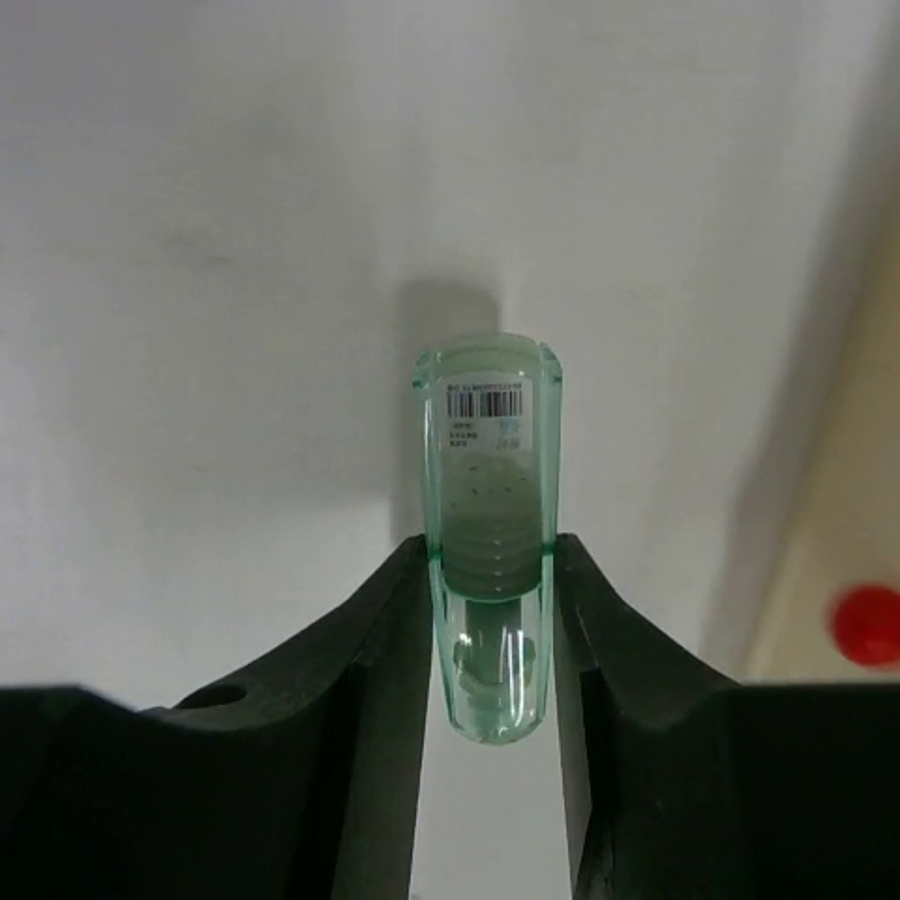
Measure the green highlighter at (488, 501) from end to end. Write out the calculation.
Physical size ≈ 8.0 cm
Opposite edges: (488, 334), (488, 743)
Apparent size = 743 − 334 = 409 px
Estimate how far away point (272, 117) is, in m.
0.129
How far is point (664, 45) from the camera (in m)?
0.145
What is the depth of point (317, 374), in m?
0.149
